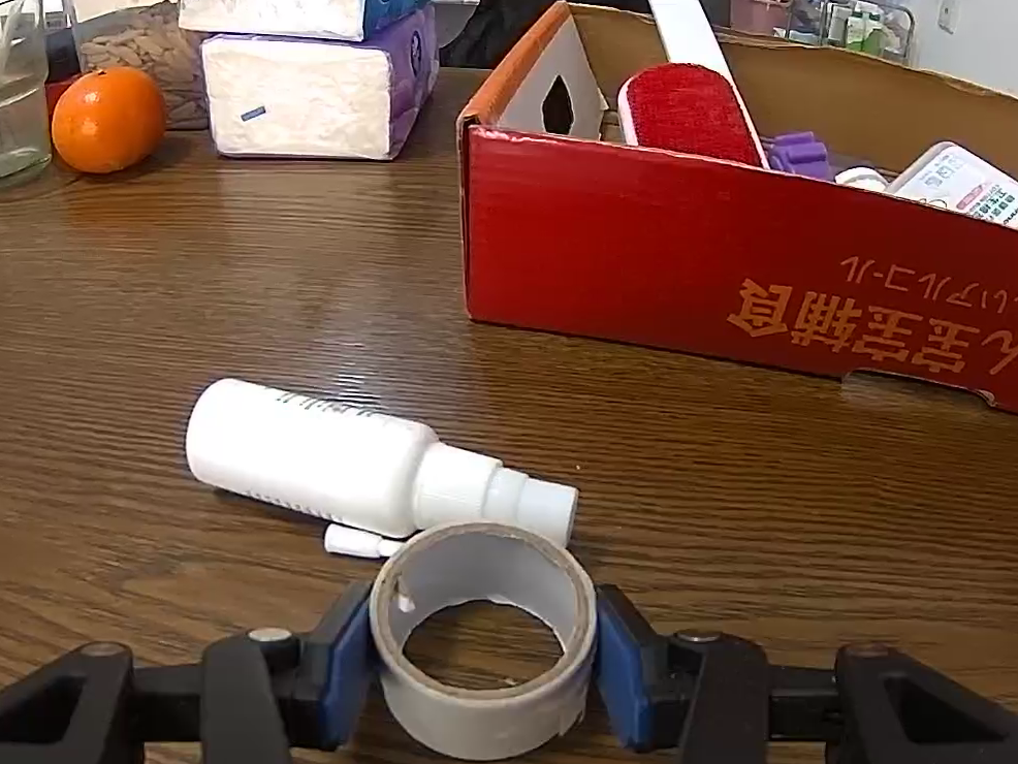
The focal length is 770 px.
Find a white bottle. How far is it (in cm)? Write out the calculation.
Location: (367, 462)
Edge pixels: (365, 534), (394, 416)
Size in pixels = √((394 − 365)² + (534 − 416)²) = 122 px
True size ≈ 2.8 cm
Distance = focal length × true size / size in pixels = 770 × 2.8 / 122 = 17.7 cm
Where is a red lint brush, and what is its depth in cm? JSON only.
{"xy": [687, 112], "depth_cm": 29.1}
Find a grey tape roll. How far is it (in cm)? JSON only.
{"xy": [481, 636], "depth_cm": 16.7}
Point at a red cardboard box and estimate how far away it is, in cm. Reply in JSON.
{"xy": [801, 283], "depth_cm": 22.0}
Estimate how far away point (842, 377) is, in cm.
24.3
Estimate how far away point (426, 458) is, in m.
0.175
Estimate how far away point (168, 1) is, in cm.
35.7
